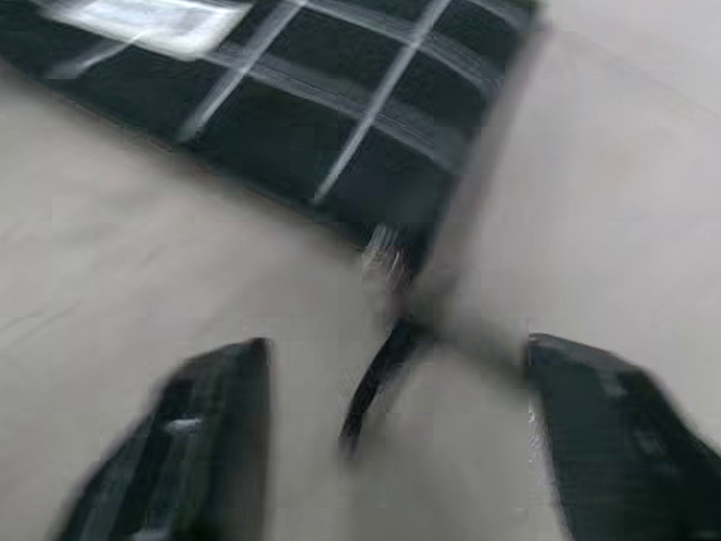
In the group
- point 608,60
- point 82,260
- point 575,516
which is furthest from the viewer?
point 608,60

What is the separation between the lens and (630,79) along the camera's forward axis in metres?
0.20

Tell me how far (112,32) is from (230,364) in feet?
0.45

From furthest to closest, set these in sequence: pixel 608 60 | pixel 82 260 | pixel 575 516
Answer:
pixel 608 60, pixel 82 260, pixel 575 516

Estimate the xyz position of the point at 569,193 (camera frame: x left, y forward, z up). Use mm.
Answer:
(-58, 168, 22)

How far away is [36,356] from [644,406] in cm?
11.5

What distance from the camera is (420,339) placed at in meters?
0.13

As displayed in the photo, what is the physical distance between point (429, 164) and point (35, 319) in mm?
102

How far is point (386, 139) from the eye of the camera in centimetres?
15.5

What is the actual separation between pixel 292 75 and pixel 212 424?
4.79 inches

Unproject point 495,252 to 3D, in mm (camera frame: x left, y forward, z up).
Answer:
(-35, 154, 4)

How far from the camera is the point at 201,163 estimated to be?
154 millimetres

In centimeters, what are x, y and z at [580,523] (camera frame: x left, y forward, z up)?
(-3.0, 8.0, -3.5)

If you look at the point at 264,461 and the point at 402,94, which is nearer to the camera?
the point at 264,461

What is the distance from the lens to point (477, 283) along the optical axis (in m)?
0.15

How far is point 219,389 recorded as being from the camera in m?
0.07

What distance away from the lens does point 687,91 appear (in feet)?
0.63

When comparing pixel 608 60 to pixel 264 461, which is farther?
pixel 608 60

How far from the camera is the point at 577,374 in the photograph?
0.276 feet

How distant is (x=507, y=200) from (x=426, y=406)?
69 millimetres

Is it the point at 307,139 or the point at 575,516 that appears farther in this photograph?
the point at 307,139

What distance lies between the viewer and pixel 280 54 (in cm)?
17.0
